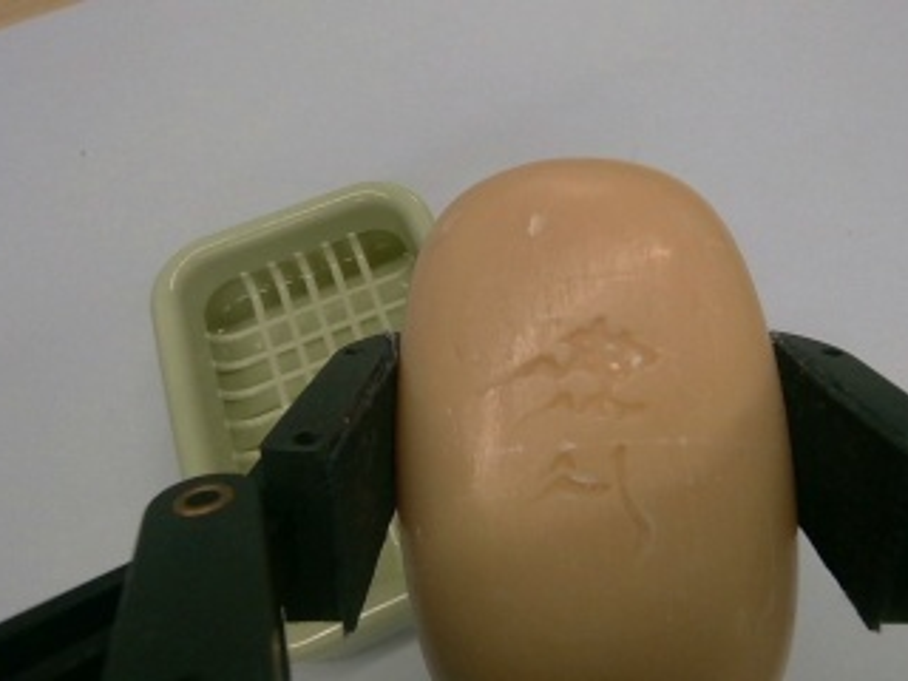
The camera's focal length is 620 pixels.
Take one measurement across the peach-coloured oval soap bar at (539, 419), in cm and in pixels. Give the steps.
True size ~ 5.2 cm
Edge pixels: (401, 419), (784, 419)
Apparent size = 784 - 401 = 383 px
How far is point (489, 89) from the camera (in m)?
0.25
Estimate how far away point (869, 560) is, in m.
0.07
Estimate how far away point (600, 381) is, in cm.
7.7
